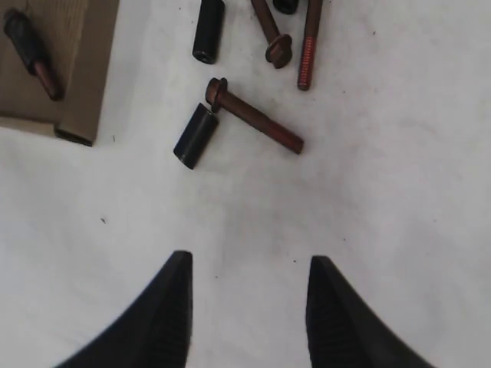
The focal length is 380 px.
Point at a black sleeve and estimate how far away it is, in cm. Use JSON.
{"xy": [195, 136], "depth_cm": 22.7}
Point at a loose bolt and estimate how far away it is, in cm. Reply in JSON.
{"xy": [253, 114], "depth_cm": 21.7}
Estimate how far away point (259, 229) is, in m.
0.223
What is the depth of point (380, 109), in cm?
21.5
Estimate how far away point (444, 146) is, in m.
0.207
